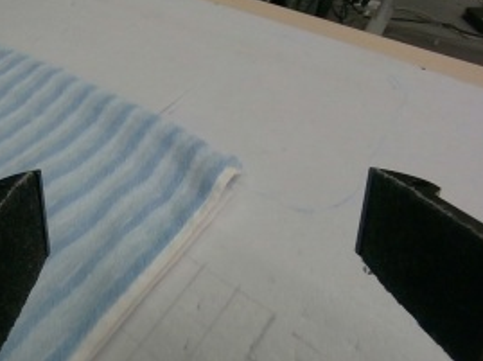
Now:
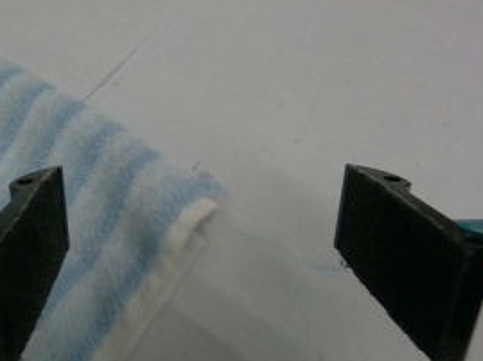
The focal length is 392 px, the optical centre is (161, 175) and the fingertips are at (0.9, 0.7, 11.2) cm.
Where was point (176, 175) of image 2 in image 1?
[217, 153]
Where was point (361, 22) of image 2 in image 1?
[321, 90]
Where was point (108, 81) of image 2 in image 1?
[166, 111]
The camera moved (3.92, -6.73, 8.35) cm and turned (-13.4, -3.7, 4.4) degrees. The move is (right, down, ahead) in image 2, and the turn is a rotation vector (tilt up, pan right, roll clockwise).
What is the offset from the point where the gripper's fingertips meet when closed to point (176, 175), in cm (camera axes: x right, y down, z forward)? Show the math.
In image 1: (217, 153)
Lens distortion: small
With the camera's turn undone = (217, 153) rotated by (13.4, 3.7, -4.4) degrees = (241, 52)
Disparity in y = 52 - 175 = -123 px
Pixels from centre = 52 - 175 = -123 px
Depth = (focal length * move down - pixels from centre * move ahead) / disparity = (392 * (-6.73) - (-123) * 8.35) / (-123) = (-2638.16 - (-1027.05)) / (-123) = -1611.11 / (-123) = 13.1 cm
Right of the camera = (x - centre x) * depth / focal length = (176 - 161) * 13.1 / 392 = 0.5 cm
Down from the camera = (y - centre y) * depth / focal length = (175 - 175) * 13.1 / 392 = 0.0 cm
Offset = (right, down, depth) - fingertips = (0.5, 0.0, 13.1) - (0.9, 0.7, 11.2) = (-0.4, -0.7, 1.9) cm
Is that point where the fingertips would close? no
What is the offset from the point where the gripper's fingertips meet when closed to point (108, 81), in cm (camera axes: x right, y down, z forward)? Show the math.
In image 1: (166, 111)
Lens distortion: small
With the camera's turn undone = (166, 111) rotated by (13.4, 3.7, -4.4) degrees = (184, 10)
Disparity in x = 184 - 108 = 76 px
Pixels from centre = 184 - 161 = 23 px
Depth = (focal length * move right - pixels from centre * move ahead) / disparity = (392 * 3.92 - 23 * 8.35) / 76 = (1536.64 - 192.05) / 76 = 1344.59 / 76 = 17.7 cm
Right of the camera = (x - centre x) * depth / focal length = (108 - 161) * 17.7 / 392 = -2.4 cm
Down from the camera = (y - centre y) * depth / focal length = (81 - 175) * 17.7 / 392 = -4.2 cm
Offset = (right, down, depth) - fingertips = (-2.4, -4.2, 17.7) - (0.9, 0.7, 11.2) = (-3.3, -4.9, 6.5) cm
Is that point where the fingertips would close? no
